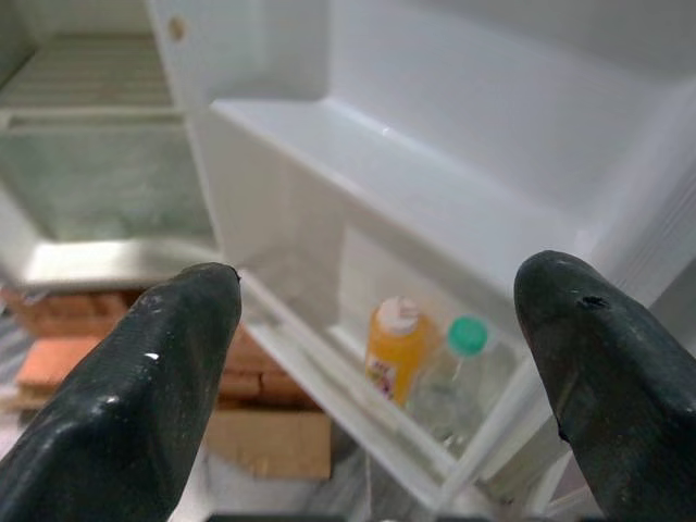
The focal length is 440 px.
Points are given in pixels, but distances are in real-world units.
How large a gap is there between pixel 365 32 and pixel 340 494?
27.19 inches

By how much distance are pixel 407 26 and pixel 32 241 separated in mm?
745

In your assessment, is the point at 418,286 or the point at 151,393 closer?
the point at 151,393

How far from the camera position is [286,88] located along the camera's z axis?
1.140 ft

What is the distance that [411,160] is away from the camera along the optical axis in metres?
0.287

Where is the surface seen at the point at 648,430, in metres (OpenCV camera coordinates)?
(0.041, 0.023, 0.059)

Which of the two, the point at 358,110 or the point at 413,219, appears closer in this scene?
the point at 413,219

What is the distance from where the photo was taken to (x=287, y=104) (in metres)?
0.339

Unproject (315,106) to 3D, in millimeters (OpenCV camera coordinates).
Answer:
(-25, -118, 336)

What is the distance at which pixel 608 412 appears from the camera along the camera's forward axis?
67 mm

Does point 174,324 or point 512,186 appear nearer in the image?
point 174,324

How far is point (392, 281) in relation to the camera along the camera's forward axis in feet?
1.298

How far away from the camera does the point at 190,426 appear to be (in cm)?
7.2

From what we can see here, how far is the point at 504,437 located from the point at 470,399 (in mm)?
73

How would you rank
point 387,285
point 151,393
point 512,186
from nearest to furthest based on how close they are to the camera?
1. point 151,393
2. point 512,186
3. point 387,285

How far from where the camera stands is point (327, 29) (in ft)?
0.981

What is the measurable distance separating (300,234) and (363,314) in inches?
4.51

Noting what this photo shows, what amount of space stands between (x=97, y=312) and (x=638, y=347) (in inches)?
34.72

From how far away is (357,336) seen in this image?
504mm

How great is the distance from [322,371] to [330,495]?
1.075ft

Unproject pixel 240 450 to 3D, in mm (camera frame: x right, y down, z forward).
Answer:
(-183, 321, 742)

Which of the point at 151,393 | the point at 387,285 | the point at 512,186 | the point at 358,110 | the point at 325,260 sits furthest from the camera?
the point at 325,260

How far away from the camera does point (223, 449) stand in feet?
2.457
